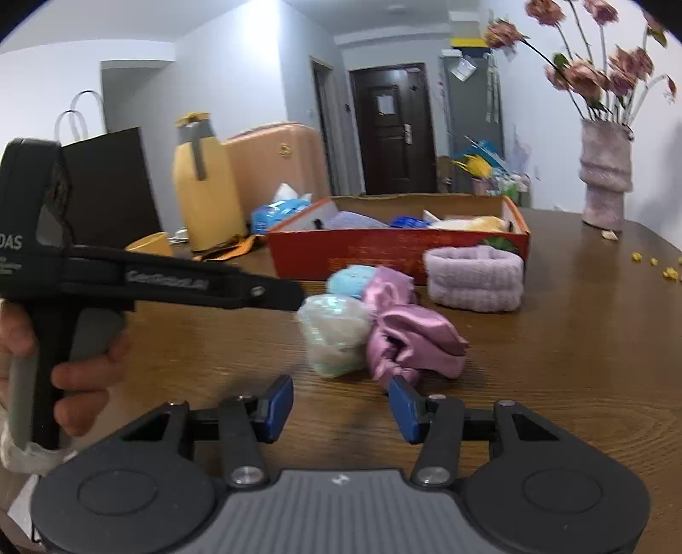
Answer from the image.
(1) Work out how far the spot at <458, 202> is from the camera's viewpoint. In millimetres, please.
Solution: about 497 millimetres
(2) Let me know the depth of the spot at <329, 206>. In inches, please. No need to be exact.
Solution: about 22 inches
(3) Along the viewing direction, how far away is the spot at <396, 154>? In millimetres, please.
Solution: about 4355 millimetres
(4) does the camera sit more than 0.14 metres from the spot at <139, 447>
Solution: no
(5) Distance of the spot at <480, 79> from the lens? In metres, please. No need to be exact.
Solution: about 2.19 metres
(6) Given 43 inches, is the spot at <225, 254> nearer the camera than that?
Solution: yes
